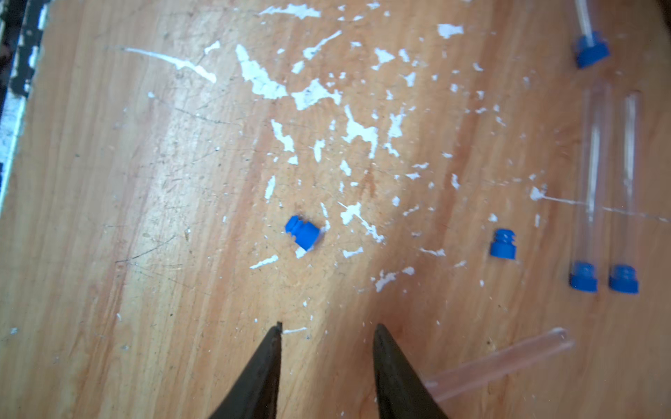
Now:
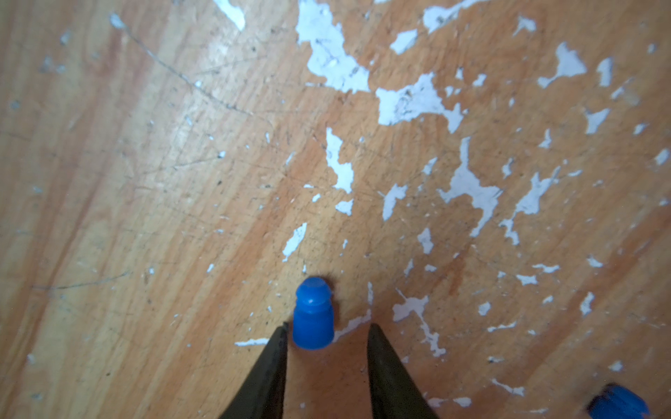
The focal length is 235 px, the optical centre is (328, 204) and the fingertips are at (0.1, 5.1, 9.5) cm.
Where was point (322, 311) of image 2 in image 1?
[303, 230]
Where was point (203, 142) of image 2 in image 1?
[206, 144]
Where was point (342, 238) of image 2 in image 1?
[297, 179]
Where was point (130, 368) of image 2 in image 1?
[185, 306]
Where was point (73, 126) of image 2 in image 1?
[133, 155]
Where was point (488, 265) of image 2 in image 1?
[387, 173]
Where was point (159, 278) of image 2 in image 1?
[194, 234]
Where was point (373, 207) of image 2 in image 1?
[309, 156]
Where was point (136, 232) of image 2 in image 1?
[176, 208]
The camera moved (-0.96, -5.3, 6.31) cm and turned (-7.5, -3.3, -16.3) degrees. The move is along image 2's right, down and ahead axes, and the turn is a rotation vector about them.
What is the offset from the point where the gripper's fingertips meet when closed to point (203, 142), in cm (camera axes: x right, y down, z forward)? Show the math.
In image 1: (206, 144)
Lens distortion: small
Without the rotation = (206, 144) rotated by (7.5, 3.3, 16.3) degrees = (243, 81)
Shift in y = 81 - 142 = -61 px
Pixels from centre = 81 - 204 = -123 px
Depth = (focal length * move down - pixels from centre * move ahead) / shift = (235 * (-5.3) - (-123) * 6.31) / (-61) = (-1245.5 - (-776.13)) / (-61) = -469.37 / (-61) = 7.7 cm
Right of the camera: about -4.1 cm
Down from the camera: about -1.9 cm
Offset = (right, down, depth) - fingertips = (-4.1, -1.9, 7.7) - (0.1, 5.1, 9.5) = (-4.2, -7.0, -1.8) cm
Between the fingers? no
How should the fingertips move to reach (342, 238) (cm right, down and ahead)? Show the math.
In image 1: (297, 179)
Lens distortion: small
Without the rotation = (297, 179) rotated by (7.5, 3.3, 16.3) degrees = (323, 142)
Shift in y = 142 - 238 = -96 px
Pixels from centre = 142 - 204 = -62 px
Depth = (focal length * move down - pixels from centre * move ahead) / shift = (235 * (-5.3) - (-62) * 6.31) / (-96) = (-1245.5 - (-391.22)) / (-96) = -854.28 / (-96) = 8.9 cm
Right of the camera = (x - centre x) * depth / focal length = (342 - 328) * 8.9 / 235 = 0.5 cm
Down from the camera = (y - centre y) * depth / focal length = (238 - 204) * 8.9 / 235 = 1.3 cm
Offset = (right, down, depth) - fingertips = (0.5, 1.3, 8.9) - (0.1, 5.1, 9.5) = (0.4, -3.8, -0.6) cm
Between the fingers? no
